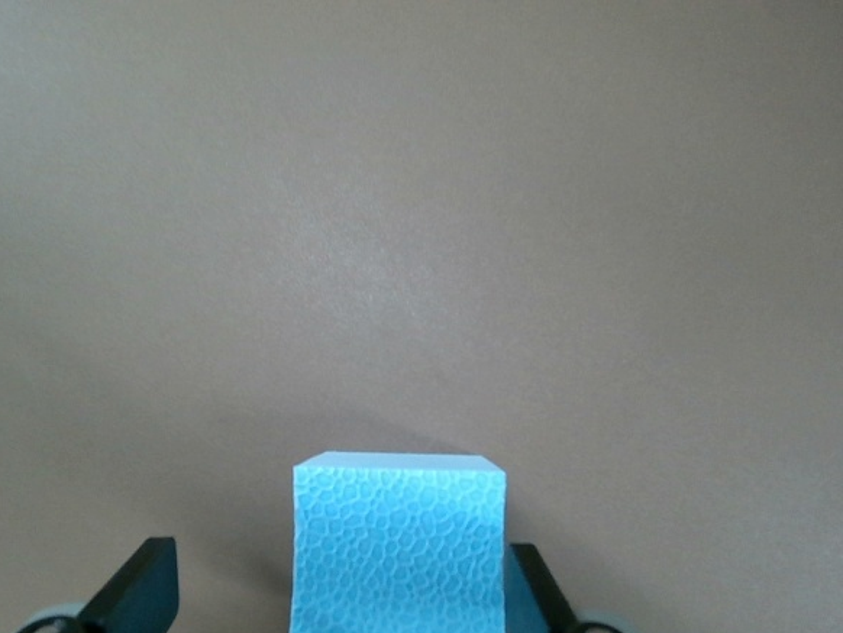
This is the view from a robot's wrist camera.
(1) lateral delta fingertips to the blue block located at x=400, y=572
I need it in meters.
Solution: right 0.015 meters
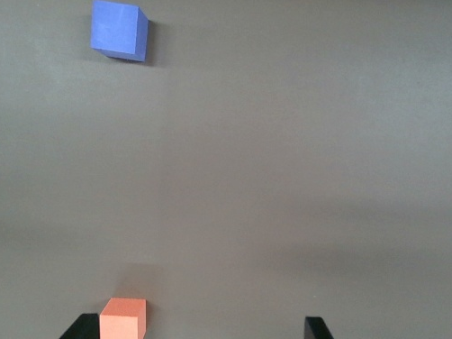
(2) lateral delta fingertips to the purple block located at x=119, y=30
Options: right 0.130 meters | left 0.130 meters
Solution: left 0.130 meters
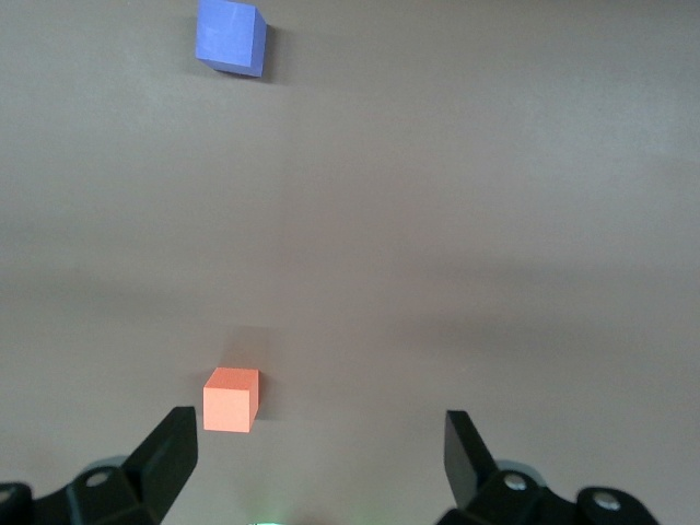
(3) lateral delta fingertips to the purple block located at x=230, y=36
Options: left 0.116 meters | right 0.116 meters
Solution: left 0.116 meters
